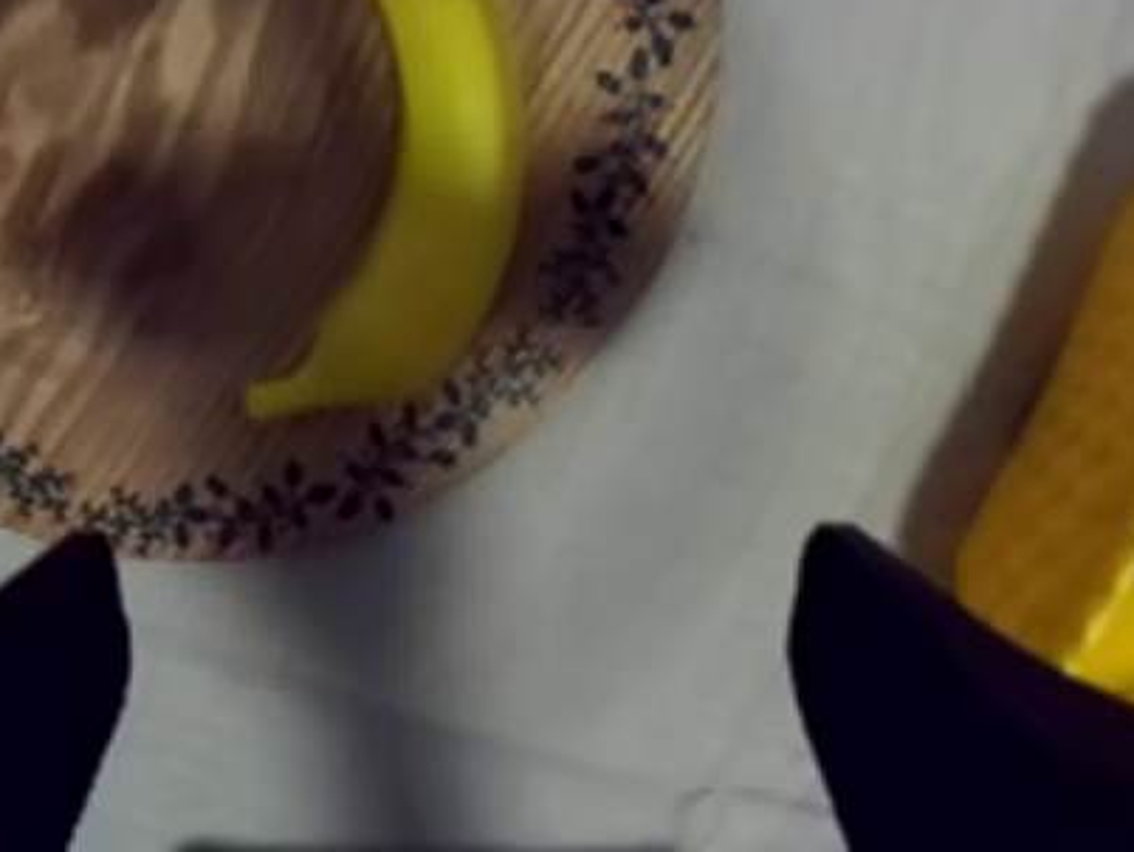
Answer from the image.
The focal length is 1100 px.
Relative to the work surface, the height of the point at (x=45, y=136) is 0.0 centimetres.
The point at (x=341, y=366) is 3.0 centimetres above the work surface.
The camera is 30.0 centimetres above the work surface.
